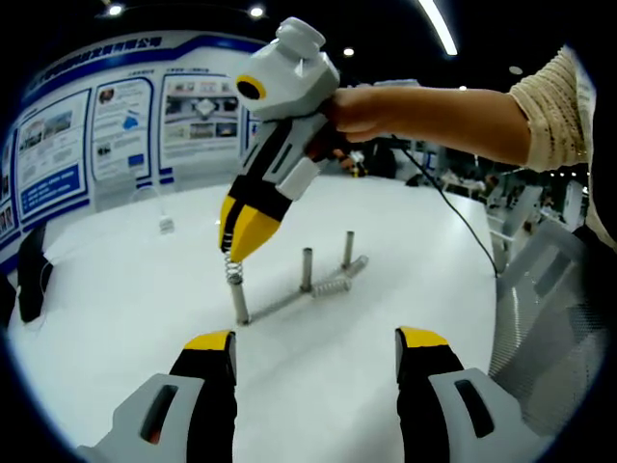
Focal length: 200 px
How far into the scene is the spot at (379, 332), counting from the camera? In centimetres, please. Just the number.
18.8

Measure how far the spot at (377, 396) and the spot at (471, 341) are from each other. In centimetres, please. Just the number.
13.4

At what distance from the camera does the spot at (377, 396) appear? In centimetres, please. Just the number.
12.0

